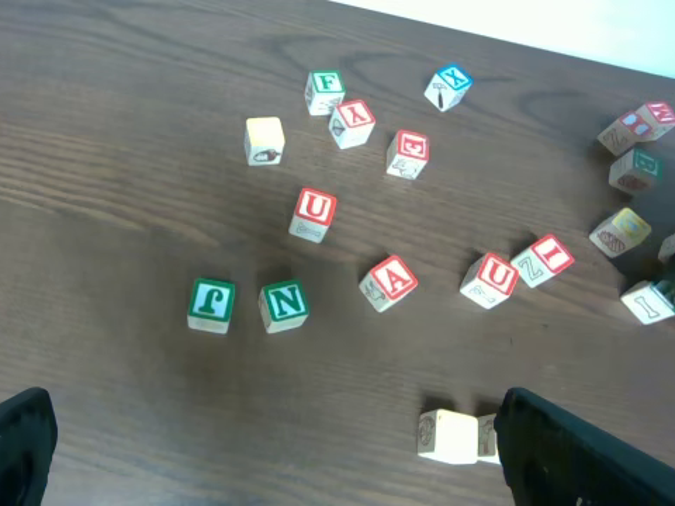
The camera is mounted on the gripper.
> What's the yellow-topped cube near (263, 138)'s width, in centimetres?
I'd estimate 3.4 centimetres.
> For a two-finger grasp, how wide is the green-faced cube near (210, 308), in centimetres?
It measures about 2.9 centimetres.
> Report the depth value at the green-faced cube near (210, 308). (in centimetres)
Approximately 32.6 centimetres.
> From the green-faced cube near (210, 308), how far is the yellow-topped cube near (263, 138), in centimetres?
~16.3 centimetres
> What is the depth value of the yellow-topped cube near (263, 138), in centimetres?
Maybe 40.0 centimetres.
